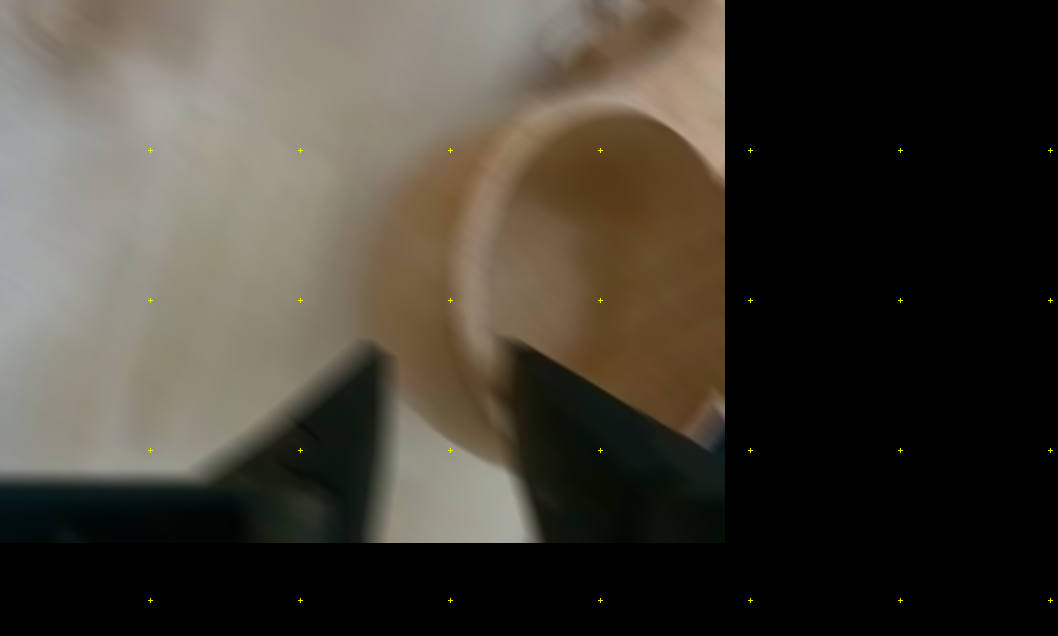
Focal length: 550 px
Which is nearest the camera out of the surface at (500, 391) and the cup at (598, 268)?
It looks like the surface at (500, 391) is nearer.

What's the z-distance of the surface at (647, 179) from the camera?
That's 148 mm.

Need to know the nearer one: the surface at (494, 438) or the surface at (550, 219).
The surface at (494, 438) is closest.

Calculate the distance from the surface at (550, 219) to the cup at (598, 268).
About 21 mm apart.

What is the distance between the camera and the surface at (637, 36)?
Around 153 mm.

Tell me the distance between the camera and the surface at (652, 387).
Depth: 145 mm.

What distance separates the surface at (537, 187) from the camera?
Maybe 162 mm.

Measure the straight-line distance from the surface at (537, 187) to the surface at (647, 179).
30 mm

